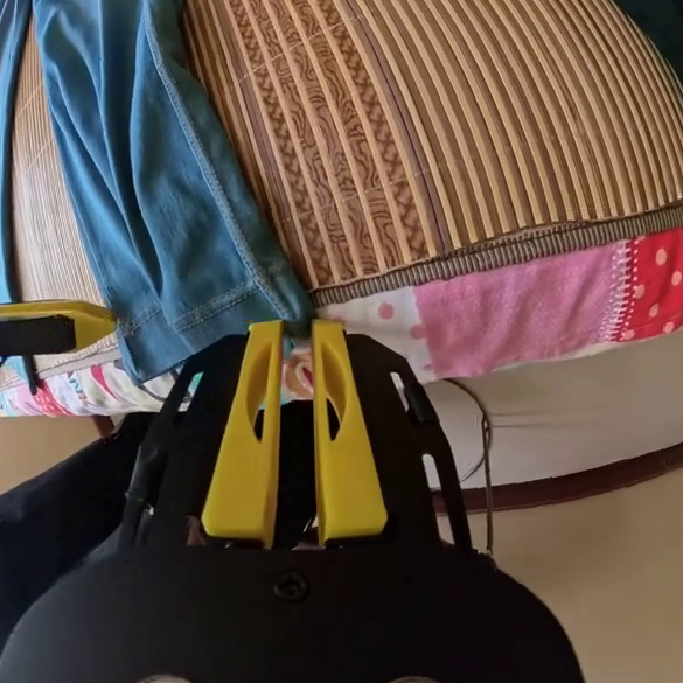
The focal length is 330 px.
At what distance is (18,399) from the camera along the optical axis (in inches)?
15.90

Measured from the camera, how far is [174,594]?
39 mm

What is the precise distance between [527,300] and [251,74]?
7.94 inches

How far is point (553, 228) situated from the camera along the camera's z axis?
0.14 metres

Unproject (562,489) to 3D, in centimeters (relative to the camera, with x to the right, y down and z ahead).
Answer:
(67.7, 43.7, 81.9)

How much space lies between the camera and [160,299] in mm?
192

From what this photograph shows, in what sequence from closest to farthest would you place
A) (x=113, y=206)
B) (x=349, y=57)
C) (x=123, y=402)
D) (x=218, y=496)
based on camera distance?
(x=218, y=496)
(x=349, y=57)
(x=113, y=206)
(x=123, y=402)

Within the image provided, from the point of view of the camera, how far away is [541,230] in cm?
13.8

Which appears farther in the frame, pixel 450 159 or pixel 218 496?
pixel 450 159

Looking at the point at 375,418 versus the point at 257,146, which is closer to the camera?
the point at 375,418

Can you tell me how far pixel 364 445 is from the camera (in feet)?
0.25

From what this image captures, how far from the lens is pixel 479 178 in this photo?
139 mm

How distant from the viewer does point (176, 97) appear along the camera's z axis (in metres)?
0.15

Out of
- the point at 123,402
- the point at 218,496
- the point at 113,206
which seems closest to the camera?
the point at 218,496

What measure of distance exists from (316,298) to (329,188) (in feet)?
0.20

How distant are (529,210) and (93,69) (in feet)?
1.06

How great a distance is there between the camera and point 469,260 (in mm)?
152

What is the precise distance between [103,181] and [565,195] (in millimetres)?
301

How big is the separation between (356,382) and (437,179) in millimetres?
111

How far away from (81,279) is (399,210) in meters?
0.28

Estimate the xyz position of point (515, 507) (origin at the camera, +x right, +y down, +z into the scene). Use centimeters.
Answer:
(53.1, 48.5, 84.5)

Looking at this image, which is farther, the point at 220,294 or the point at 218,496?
the point at 220,294

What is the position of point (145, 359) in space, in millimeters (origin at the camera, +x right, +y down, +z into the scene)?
(-151, 15, 223)
